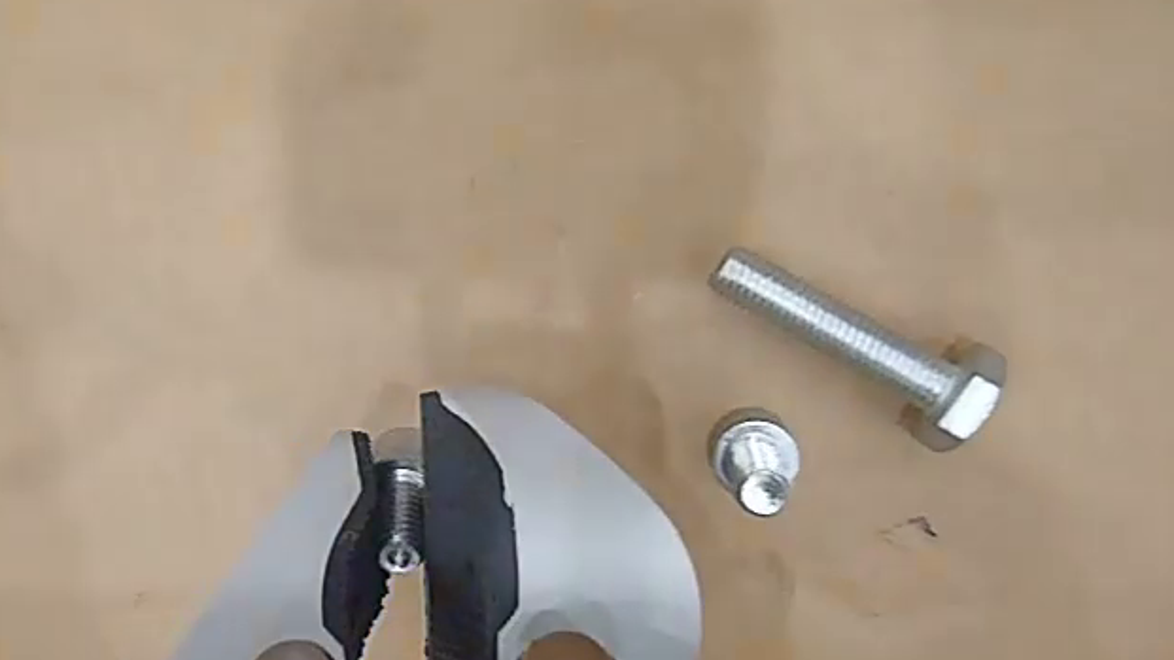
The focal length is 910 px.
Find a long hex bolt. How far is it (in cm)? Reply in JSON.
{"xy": [863, 350], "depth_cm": 12.1}
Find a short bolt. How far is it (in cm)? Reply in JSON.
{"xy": [751, 464], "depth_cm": 13.2}
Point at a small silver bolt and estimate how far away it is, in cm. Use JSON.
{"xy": [401, 513], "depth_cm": 12.3}
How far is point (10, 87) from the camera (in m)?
0.144
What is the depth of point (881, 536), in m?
0.138
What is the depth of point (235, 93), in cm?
13.7
